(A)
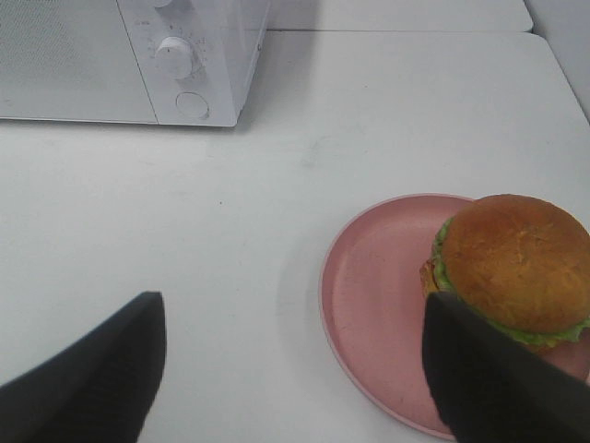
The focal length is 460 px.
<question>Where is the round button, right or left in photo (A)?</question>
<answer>left</answer>
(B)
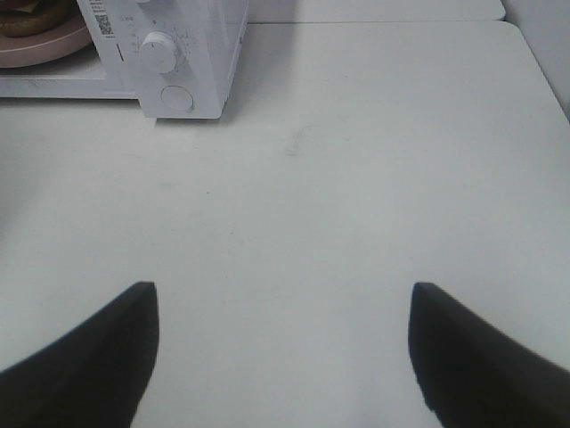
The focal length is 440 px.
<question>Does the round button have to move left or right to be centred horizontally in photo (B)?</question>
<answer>right</answer>
